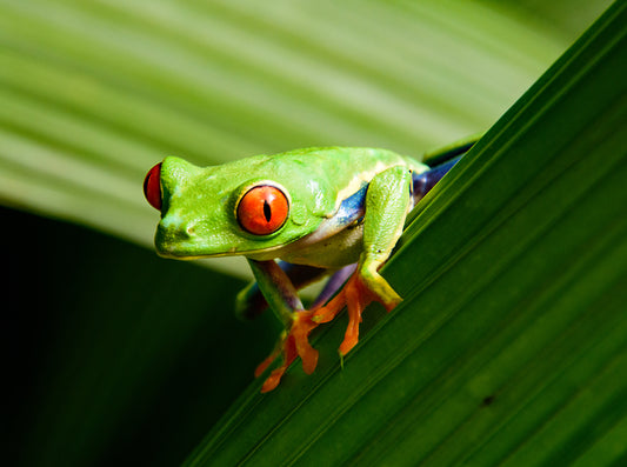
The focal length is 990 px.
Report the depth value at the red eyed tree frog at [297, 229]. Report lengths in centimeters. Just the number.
16.6

